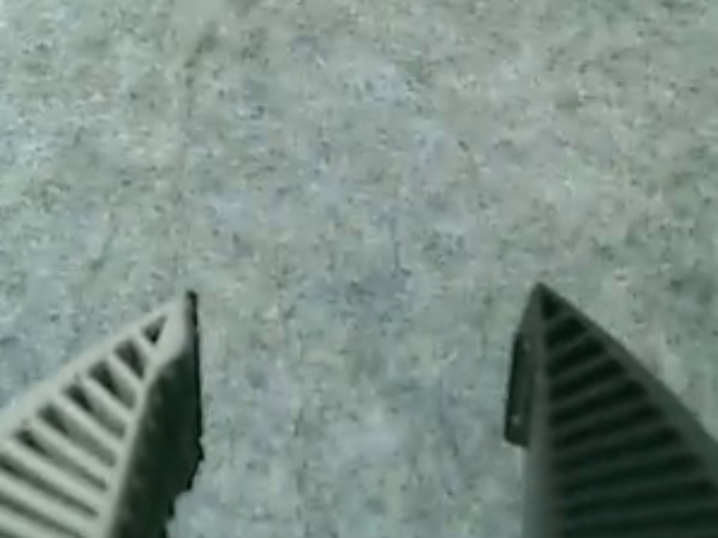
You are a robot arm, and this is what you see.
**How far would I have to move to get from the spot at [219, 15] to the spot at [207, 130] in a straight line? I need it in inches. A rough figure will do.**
From the spot at [219, 15] to the spot at [207, 130] it is 1 inch.

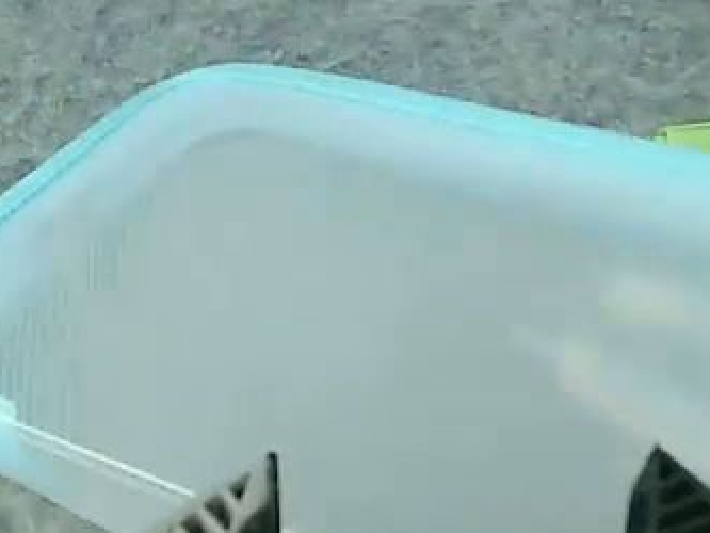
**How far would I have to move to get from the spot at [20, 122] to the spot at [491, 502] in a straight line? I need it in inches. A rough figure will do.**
From the spot at [20, 122] to the spot at [491, 502] it is 7 inches.

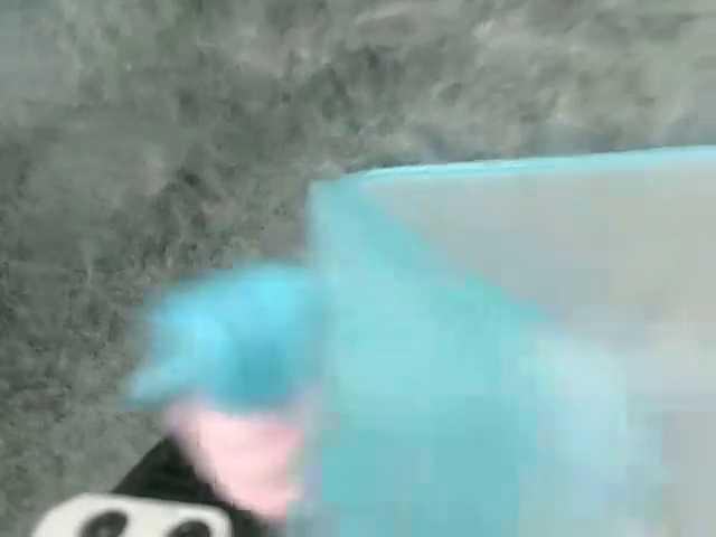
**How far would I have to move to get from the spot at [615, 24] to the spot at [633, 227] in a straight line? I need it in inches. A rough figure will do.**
From the spot at [615, 24] to the spot at [633, 227] it is 2 inches.

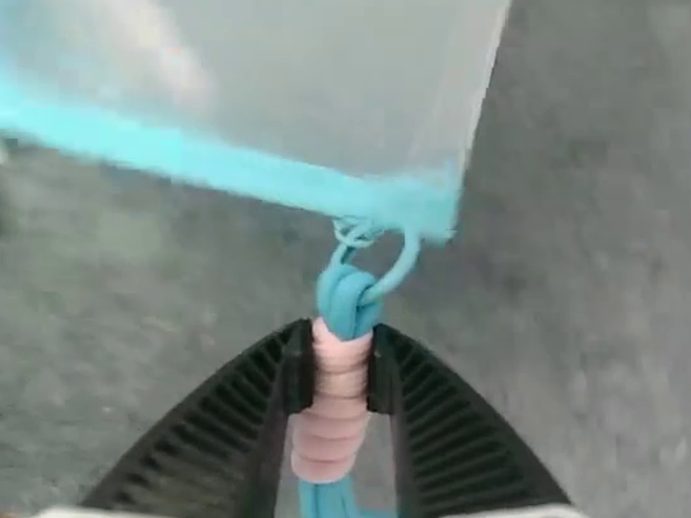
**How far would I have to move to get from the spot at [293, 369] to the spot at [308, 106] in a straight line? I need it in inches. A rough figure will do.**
From the spot at [293, 369] to the spot at [308, 106] it is 4 inches.

